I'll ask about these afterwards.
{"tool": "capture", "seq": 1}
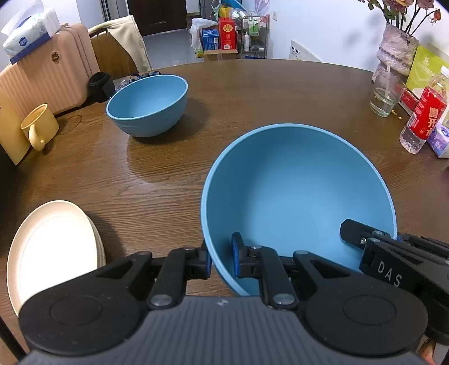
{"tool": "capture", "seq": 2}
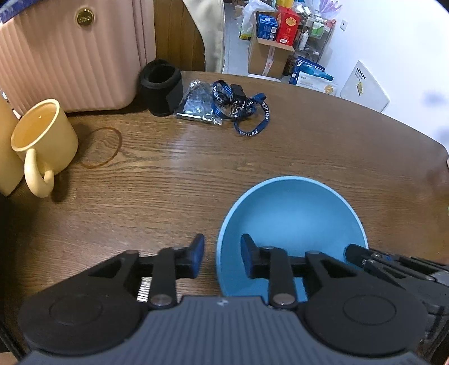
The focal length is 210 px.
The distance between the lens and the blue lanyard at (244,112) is 31.9 cm.
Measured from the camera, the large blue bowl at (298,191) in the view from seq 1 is 19.9 cm away.
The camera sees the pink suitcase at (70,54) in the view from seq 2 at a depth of 18.4 cm.
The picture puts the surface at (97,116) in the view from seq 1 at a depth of 43.1 cm.
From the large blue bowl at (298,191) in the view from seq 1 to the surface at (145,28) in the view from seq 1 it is 505.6 cm.
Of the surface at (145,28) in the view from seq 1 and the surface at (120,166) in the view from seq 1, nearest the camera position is the surface at (120,166) in the view from seq 1.
